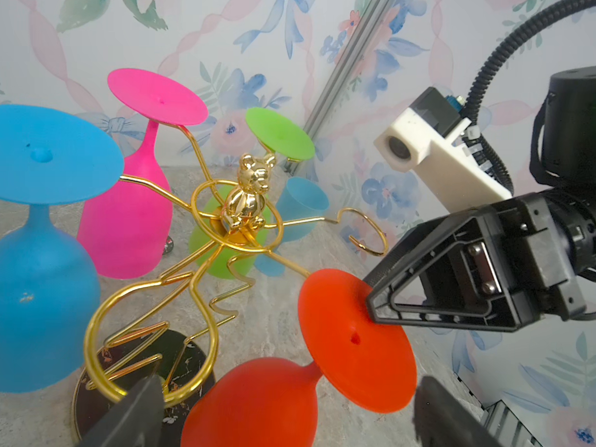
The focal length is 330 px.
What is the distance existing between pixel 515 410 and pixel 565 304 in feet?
2.208

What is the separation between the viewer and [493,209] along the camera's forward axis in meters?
0.200

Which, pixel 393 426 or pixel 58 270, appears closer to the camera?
pixel 58 270

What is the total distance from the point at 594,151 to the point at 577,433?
0.677m

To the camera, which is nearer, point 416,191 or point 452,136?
point 452,136

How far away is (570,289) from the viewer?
0.595ft

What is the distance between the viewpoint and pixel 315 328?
6.53 inches

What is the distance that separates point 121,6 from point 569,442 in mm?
1036

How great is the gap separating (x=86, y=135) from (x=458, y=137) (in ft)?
0.769

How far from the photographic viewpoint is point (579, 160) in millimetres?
205

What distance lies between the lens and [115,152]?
0.188m

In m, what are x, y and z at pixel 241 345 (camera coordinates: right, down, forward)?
(-0.086, 0.168, 0.497)

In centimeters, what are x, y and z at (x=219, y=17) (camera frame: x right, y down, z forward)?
(-14.0, -34.3, 56.1)

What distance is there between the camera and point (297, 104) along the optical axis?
83.8cm

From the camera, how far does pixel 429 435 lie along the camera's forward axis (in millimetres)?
89

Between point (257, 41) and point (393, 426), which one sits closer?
point (393, 426)

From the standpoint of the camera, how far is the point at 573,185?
0.715 ft
